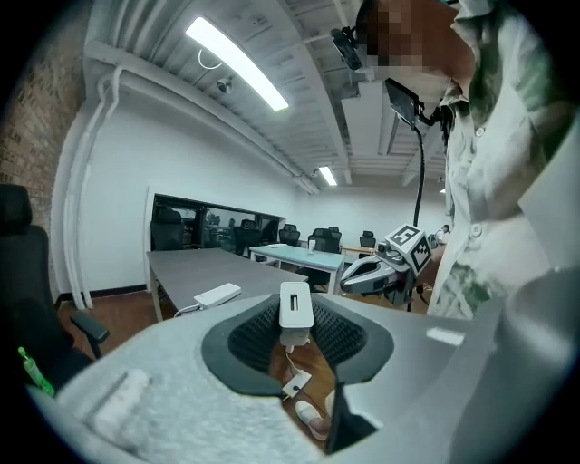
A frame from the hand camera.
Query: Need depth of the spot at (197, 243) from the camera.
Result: approximately 222 centimetres
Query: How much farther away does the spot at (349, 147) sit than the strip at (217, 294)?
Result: approximately 209 centimetres
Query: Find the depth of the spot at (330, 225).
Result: approximately 444 centimetres
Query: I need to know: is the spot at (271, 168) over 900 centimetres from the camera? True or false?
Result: false
